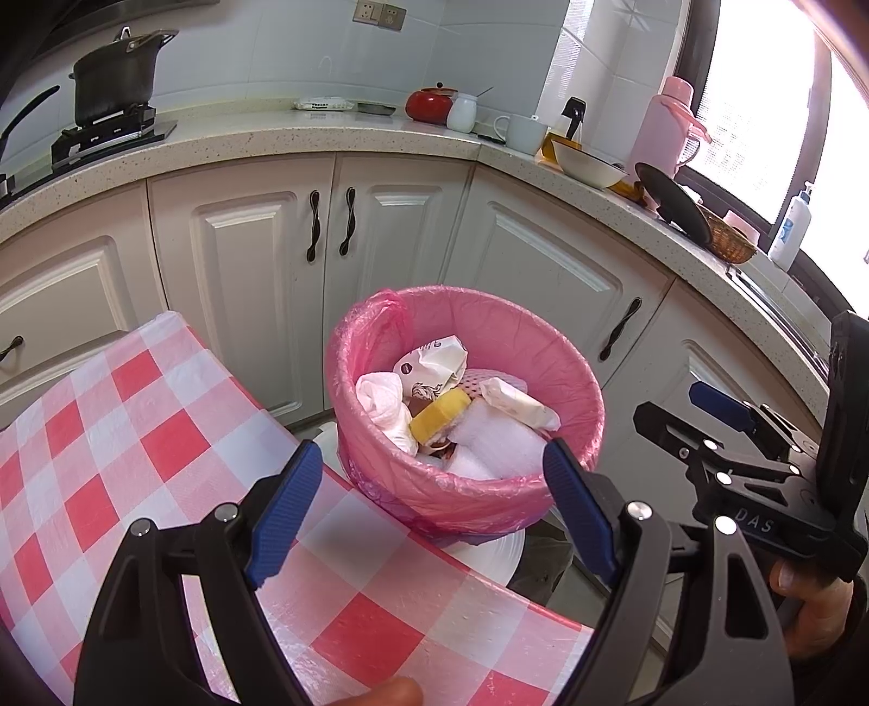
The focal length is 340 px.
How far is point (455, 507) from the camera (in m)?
0.207
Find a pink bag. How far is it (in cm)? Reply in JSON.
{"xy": [502, 336], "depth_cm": 38.1}
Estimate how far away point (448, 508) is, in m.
0.212
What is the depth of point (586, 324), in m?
0.537
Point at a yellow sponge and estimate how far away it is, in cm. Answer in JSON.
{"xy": [441, 413], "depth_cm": 30.8}
